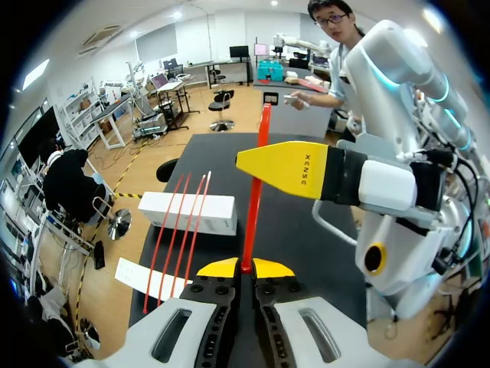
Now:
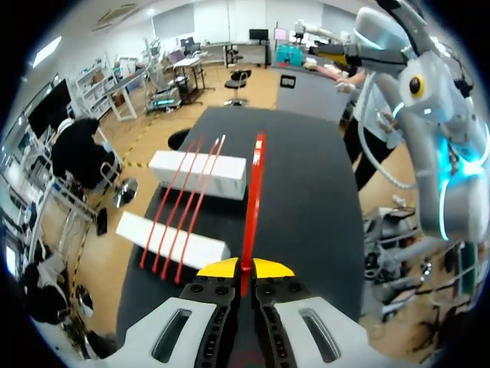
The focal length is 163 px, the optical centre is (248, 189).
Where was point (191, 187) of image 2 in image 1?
[183, 226]
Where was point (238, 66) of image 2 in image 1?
[221, 86]
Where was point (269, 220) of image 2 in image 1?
[263, 253]
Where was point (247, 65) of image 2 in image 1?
[230, 84]
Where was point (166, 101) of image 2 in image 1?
[152, 128]
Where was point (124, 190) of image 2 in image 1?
[118, 222]
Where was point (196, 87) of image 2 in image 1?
[181, 111]
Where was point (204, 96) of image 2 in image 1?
[189, 119]
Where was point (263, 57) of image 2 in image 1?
[245, 74]
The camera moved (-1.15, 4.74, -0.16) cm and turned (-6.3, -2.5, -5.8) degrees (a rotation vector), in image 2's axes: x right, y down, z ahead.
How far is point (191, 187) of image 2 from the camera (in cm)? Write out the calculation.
In image 1: (183, 226)
Lens distortion: too large to triangulate
Depth ≈ 45.4 cm
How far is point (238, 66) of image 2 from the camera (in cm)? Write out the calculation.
In image 1: (221, 86)
Lens distortion: too large to triangulate
Depth ≈ 364.1 cm
